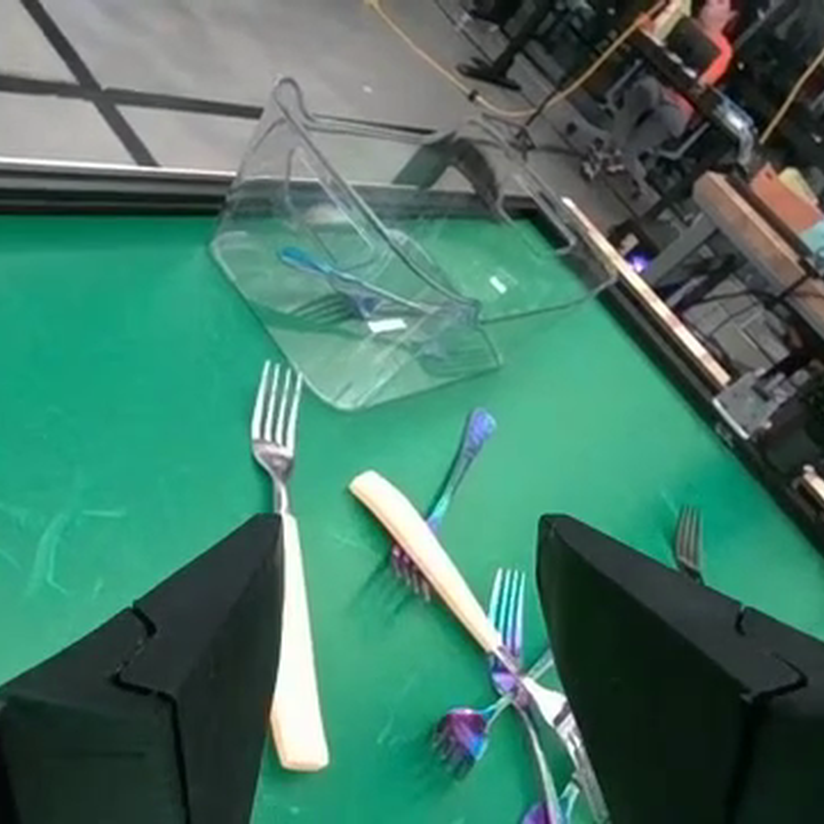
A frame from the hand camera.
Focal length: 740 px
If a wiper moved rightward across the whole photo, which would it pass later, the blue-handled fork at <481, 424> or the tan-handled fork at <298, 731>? the blue-handled fork
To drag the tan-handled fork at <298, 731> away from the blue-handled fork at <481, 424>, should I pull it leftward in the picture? yes
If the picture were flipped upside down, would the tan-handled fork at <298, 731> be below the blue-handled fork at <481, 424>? no
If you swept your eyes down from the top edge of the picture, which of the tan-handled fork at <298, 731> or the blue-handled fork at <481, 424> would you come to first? the blue-handled fork
